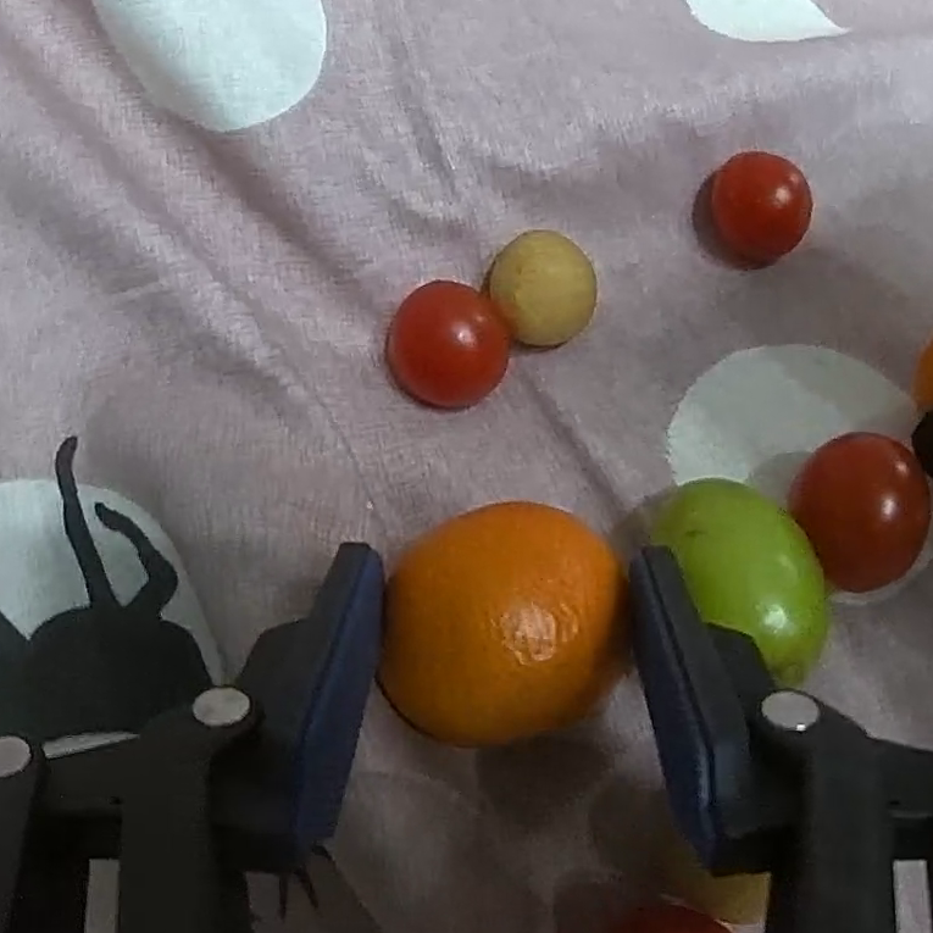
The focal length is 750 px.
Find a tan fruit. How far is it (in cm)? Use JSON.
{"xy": [542, 288], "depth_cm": 17.4}
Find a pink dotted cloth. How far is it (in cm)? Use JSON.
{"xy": [27, 194], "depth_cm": 13.4}
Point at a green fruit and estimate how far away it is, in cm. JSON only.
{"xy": [747, 590], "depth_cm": 11.8}
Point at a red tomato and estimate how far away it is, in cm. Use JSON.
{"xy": [862, 511], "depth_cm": 12.9}
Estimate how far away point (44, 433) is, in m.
0.133
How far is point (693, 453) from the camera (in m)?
0.166
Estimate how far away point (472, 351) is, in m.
0.168
